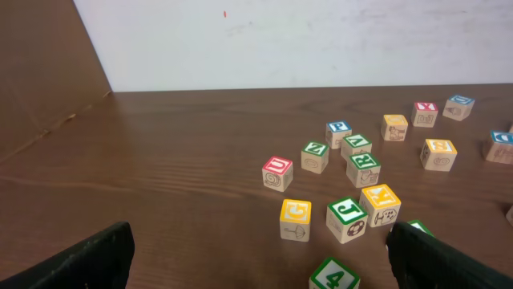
which way to nudge the arm for the block seen at x=346, y=213, left or right Right.
Determine if the end effector, advanced 300mm along its pointing direction, would still be short of the block seen at x=346, y=213. No.
